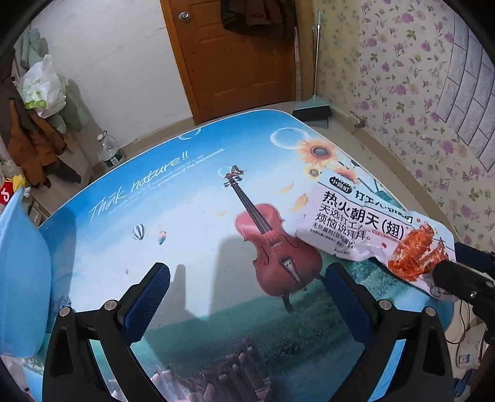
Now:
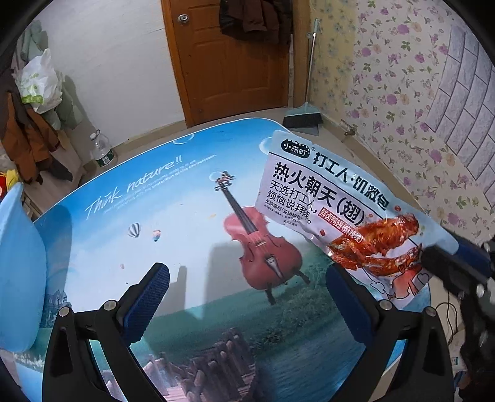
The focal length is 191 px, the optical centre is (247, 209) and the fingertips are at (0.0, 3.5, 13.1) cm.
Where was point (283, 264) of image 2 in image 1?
[301, 267]
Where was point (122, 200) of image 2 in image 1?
[126, 200]
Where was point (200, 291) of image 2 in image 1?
[210, 297]
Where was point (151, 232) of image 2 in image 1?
[157, 234]
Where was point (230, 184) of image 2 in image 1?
[240, 179]
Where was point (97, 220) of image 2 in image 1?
[102, 222]
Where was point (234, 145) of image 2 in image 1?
[243, 138]
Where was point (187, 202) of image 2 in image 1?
[194, 200]
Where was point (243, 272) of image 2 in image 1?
[257, 277]
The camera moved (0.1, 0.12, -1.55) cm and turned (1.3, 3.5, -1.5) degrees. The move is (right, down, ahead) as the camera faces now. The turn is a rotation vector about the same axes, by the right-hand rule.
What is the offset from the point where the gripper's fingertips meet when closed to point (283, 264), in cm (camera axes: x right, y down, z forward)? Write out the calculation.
In image 1: (301, 267)
Lens distortion: small
Corrected for the turn = (301, 267) rotated by (-1.3, -3.5, 1.5) degrees = (287, 272)
Parallax in y = 272 − 264 = 8 px, too small to triangulate
Depth by eye ≈ 13.9 cm
Right of the camera ≈ 2.8 cm
Down from the camera ≈ 4.2 cm
From the fingertips = (right, down, depth) − fingertips = (2.8, 4.2, 13.9) − (0.0, 3.5, 13.1) = (2.8, 0.7, 0.8) cm
Would closing now pinch that exact spot? maybe
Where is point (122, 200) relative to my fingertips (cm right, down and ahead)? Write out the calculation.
In image 1: (126, 200)
Lens distortion: too large to triangulate
Depth by eye ≈ 19.7 cm
Right of the camera ≈ -15.3 cm
Down from the camera ≈ -1.0 cm
From the fingertips = (right, down, depth) − fingertips = (-15.3, -1.0, 19.7) − (0.0, 3.5, 13.1) = (-15.3, -4.5, 6.6) cm
Would closing now pinch that exact spot? no
